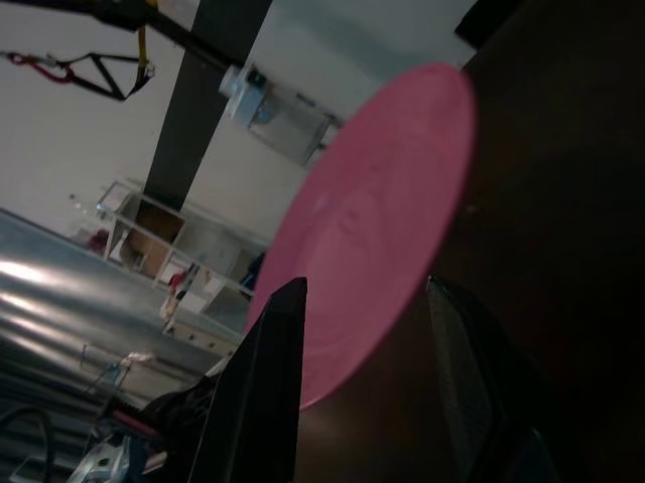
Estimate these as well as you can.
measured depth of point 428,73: 8 in
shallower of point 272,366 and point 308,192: Point 272,366
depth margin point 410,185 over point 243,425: 6 in
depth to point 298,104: 21 in
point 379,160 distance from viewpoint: 10 in
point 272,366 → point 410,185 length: 6 in
